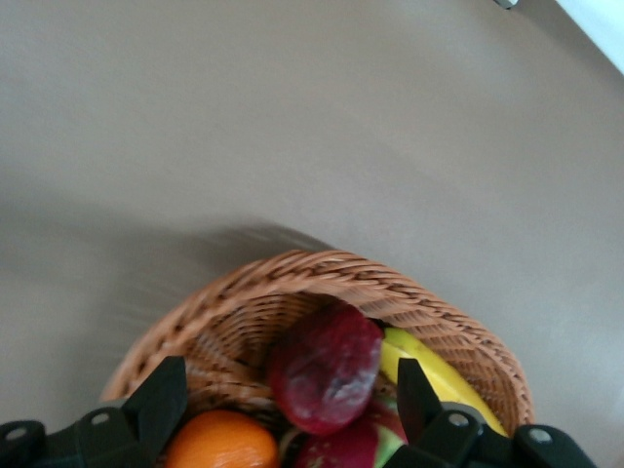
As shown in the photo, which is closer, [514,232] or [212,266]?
[212,266]

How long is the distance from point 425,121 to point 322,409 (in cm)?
22.9

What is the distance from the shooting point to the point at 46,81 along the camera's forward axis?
213mm

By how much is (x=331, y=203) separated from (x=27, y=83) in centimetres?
19.9

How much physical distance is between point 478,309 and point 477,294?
15 mm

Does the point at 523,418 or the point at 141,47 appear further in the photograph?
the point at 523,418

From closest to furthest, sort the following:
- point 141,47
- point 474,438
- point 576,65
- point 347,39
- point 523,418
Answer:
1. point 474,438
2. point 141,47
3. point 347,39
4. point 523,418
5. point 576,65

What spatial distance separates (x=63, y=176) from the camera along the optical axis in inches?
8.80

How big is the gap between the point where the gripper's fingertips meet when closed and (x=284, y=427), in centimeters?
12.9

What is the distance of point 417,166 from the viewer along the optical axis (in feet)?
1.013

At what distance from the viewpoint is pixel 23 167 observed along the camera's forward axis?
0.708ft

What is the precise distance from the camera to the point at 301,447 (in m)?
0.254

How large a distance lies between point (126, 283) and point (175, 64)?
14.3 centimetres

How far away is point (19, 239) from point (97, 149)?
0.069 metres

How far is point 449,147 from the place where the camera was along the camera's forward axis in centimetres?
31.7

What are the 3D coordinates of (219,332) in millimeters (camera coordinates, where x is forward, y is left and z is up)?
(261, 66, -66)

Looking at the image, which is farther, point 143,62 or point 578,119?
point 578,119

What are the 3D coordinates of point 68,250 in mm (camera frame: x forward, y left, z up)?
(231, 152, -7)

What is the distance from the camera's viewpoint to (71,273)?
0.234 meters

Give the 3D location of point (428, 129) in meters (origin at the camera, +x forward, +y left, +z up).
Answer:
(0.307, -0.092, 0.089)

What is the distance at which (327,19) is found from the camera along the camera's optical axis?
0.263 meters

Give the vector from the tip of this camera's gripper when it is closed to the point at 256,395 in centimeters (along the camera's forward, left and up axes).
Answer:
(10.1, 3.1, -4.9)

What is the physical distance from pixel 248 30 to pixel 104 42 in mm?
86

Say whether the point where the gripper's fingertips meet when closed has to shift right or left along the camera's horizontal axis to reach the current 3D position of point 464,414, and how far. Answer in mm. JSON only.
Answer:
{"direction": "right", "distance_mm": 53}

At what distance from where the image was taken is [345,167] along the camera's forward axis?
28.6 centimetres

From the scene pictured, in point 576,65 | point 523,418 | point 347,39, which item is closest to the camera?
point 347,39

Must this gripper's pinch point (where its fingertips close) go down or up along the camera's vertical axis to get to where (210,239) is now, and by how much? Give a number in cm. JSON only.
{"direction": "up", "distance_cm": 6.1}
